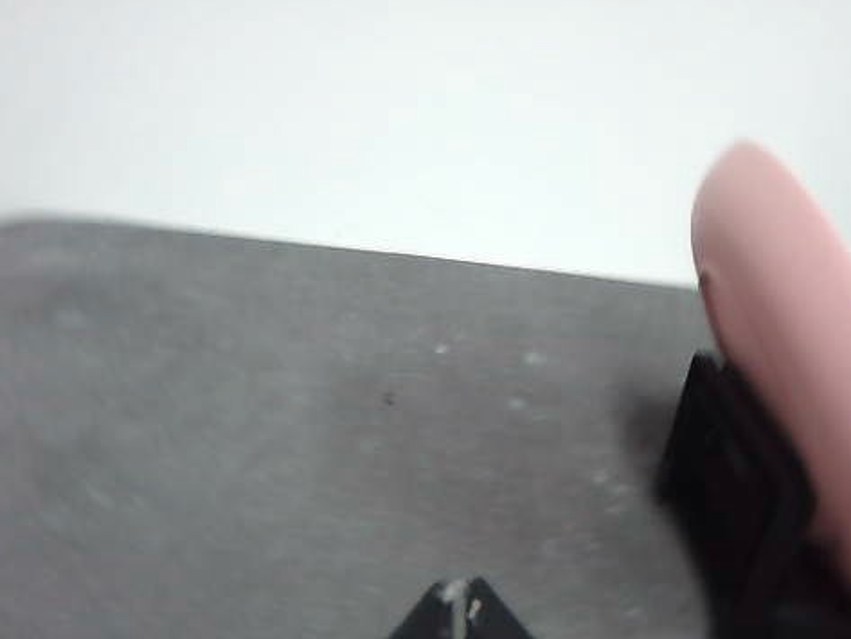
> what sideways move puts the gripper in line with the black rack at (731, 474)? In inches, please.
4.4 inches right.
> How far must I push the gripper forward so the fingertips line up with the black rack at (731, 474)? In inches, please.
Around 8.0 inches.
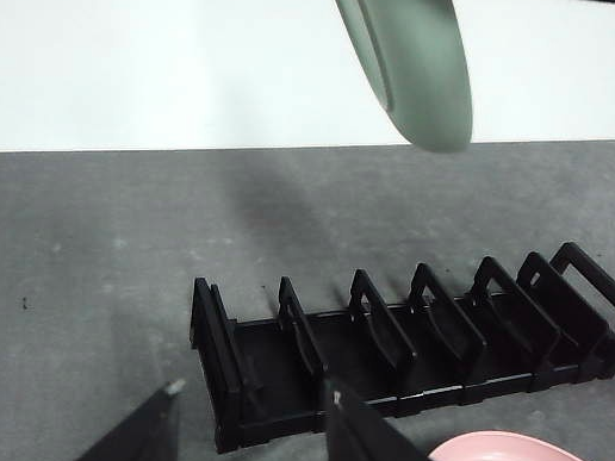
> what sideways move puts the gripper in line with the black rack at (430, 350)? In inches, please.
6.5 inches right.
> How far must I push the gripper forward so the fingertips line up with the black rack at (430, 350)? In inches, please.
Around 13.6 inches.
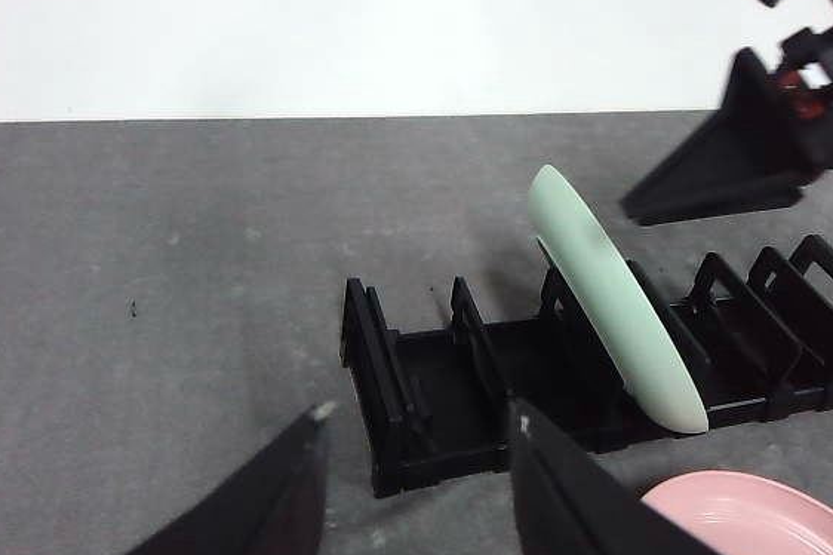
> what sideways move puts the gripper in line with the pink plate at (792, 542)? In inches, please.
9.3 inches right.
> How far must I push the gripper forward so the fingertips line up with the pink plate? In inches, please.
Around 9.3 inches.
